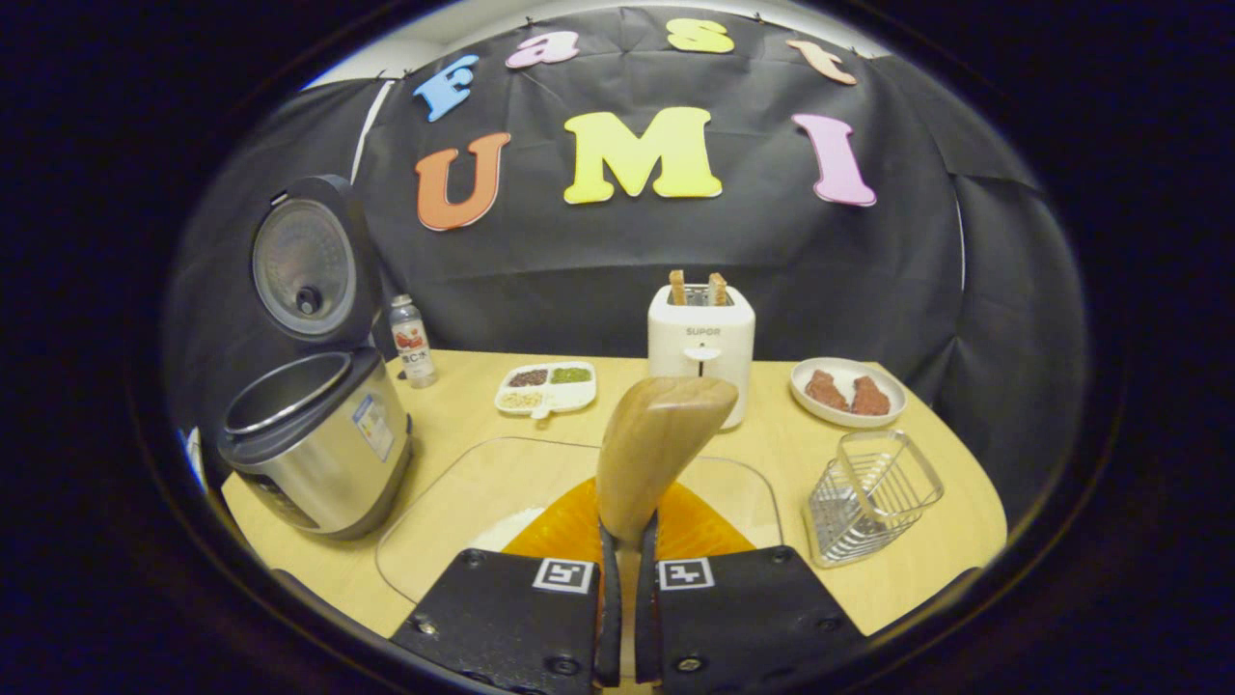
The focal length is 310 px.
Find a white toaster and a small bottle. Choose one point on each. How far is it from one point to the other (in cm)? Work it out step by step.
White toaster: pixel (700, 336), depth ≈ 32.5 cm
Small bottle: pixel (405, 315), depth ≈ 44.7 cm
Difference across the image ≈ 46.7 cm
Depth difference = 44.7 - 32.5 = 12.2 cm
Distance = √(difference across the image² + depth difference²) = √(46.7² + 12.2²) = 48.3 cm
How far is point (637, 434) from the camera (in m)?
0.084
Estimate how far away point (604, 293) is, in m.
0.673
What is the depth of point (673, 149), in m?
0.536
